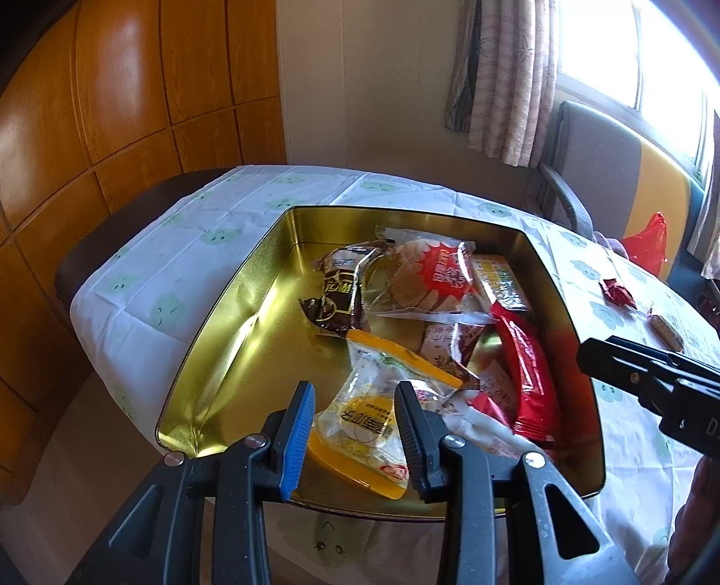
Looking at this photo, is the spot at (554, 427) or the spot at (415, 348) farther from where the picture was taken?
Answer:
spot at (415, 348)
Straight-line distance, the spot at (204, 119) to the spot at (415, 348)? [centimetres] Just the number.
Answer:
133.5
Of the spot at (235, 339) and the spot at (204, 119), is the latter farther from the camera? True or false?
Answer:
true
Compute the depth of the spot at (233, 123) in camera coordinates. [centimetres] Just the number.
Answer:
104.3
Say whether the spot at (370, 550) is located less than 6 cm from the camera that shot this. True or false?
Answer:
false
